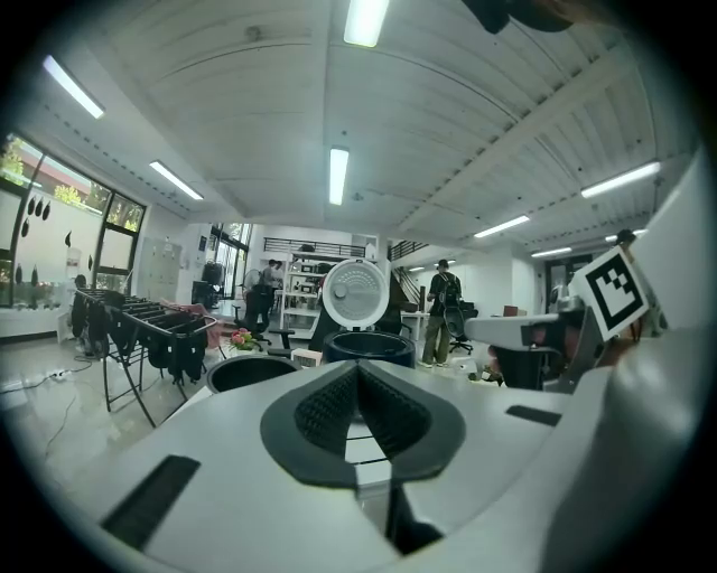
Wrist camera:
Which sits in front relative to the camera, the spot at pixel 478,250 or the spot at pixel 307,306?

The spot at pixel 307,306.

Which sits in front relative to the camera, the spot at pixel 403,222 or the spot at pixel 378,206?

The spot at pixel 378,206.

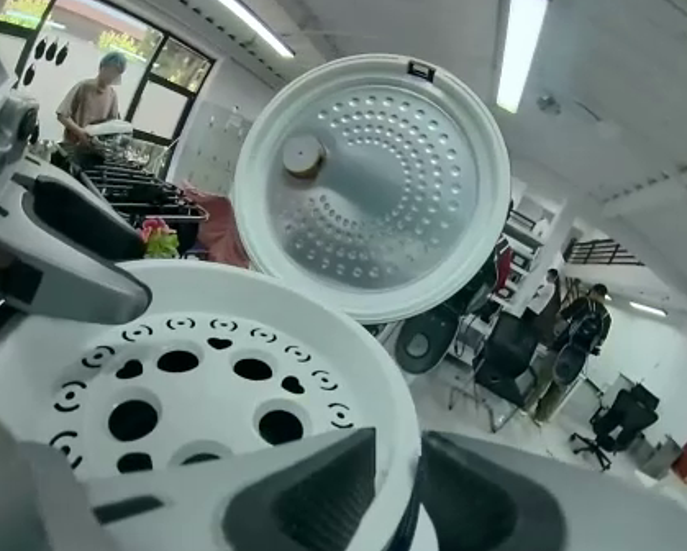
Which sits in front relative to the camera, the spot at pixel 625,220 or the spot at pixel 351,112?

The spot at pixel 351,112.

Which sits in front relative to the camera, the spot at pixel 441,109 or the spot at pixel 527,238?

The spot at pixel 441,109.

